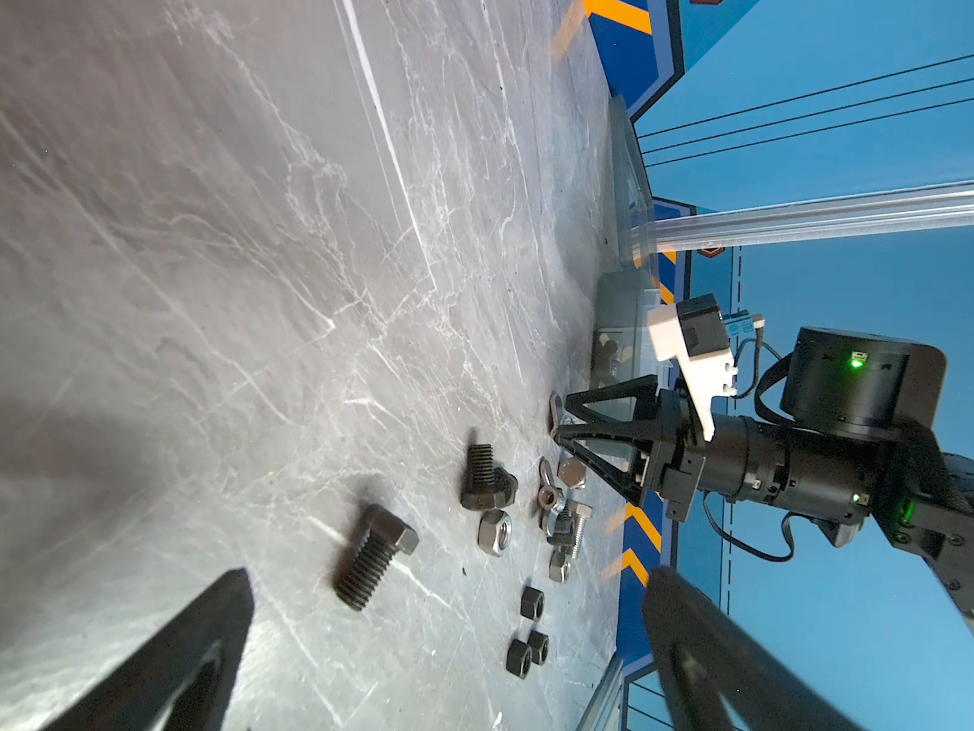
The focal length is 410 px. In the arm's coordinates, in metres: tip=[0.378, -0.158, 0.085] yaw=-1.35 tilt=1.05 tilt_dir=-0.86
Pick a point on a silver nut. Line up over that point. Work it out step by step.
Silver nut: at (494, 531)
Spot straight below the gripper: (260, 521)
Gap right in the picture ≈ 0.146 m
Gap up in the picture ≈ -0.056 m
Picture right, in the arm's axes = (cos(yaw), sin(yaw)) = (cos(-1.35), sin(-1.35)) = (0.219, -0.976)
Picture up, in the arm's axes = (-sin(yaw), cos(yaw)) = (0.976, 0.219)
Move = gap right * picture right + gap up * picture up = 0.146 * (0.219, -0.976) + (-0.056) * (0.976, 0.219) = (-0.023, -0.155) m
Target = tip + move = (0.378, -0.158) + (-0.023, -0.155) = (0.355, -0.313) m
Length of the move = sqrt((-0.023)^2 + (-0.155)^2) = 0.157 m
Lined up already (within 0.02 m)? 0.157 >= 0.02, so no
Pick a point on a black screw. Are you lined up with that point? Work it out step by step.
Black screw: at (393, 536)
Spot straight below the gripper: (260, 521)
Gap right in the picture ≈ 0.042 m
Gap up in the picture ≈ -0.017 m
Picture right, in the arm's axes = (cos(yaw), sin(yaw)) = (cos(-1.35), sin(-1.35)) = (0.219, -0.976)
Picture up, in the arm's axes = (-sin(yaw), cos(yaw)) = (0.976, 0.219)
Move = gap right * picture right + gap up * picture up = 0.042 * (0.219, -0.976) + (-0.017) * (0.976, 0.219) = (-0.007, -0.045) m
Target = tip + move = (0.378, -0.158) + (-0.007, -0.045) = (0.371, -0.203) m
Length of the move = sqrt((-0.007)^2 + (-0.045)^2) = 0.046 m
Lined up (within 0.02 m)? 0.046 >= 0.02, so no
